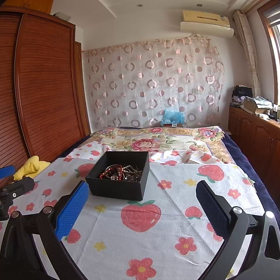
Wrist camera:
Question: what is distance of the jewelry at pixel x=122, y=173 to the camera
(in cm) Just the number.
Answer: 31.8

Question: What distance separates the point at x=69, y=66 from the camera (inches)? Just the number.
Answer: 42.4

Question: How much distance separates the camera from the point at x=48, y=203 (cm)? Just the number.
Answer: 25.4

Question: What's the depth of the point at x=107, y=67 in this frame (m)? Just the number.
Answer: 1.962

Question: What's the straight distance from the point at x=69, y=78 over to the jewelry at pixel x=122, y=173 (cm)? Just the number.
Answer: 127.8

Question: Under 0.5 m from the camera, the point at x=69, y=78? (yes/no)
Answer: No.

